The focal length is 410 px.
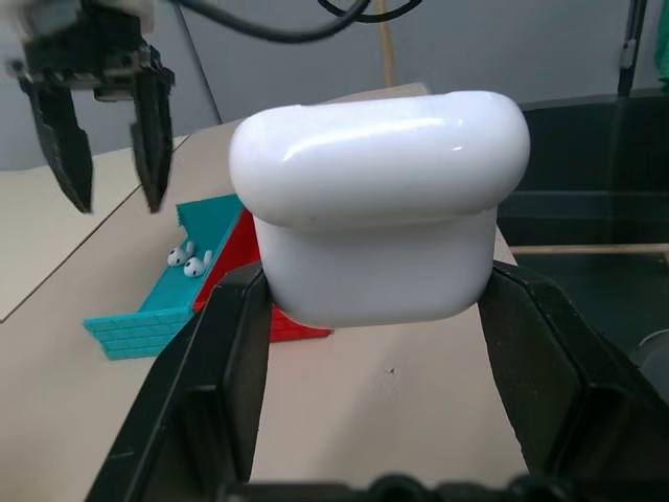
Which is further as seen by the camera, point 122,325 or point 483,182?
point 122,325

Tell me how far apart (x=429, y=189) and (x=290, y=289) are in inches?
1.44

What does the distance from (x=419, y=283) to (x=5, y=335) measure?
343 millimetres

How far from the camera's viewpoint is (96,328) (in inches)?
9.02

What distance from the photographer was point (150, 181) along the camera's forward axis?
23.2 centimetres

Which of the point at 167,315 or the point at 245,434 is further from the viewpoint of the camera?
the point at 167,315

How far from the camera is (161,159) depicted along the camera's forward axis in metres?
0.23

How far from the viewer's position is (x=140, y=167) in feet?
0.74

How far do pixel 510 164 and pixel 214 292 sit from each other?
2.30 inches

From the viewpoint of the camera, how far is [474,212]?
0.07 meters

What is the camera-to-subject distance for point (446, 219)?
0.07m

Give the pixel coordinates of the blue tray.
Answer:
(158, 314)

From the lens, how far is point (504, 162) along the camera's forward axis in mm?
65

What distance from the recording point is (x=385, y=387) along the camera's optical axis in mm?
187

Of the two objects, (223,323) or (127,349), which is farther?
(127,349)

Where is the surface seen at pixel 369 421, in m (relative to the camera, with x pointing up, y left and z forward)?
(-0.072, -0.015, 0.175)

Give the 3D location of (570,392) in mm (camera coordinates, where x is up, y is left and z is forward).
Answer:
(-21, -35, 60)

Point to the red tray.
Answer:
(237,264)
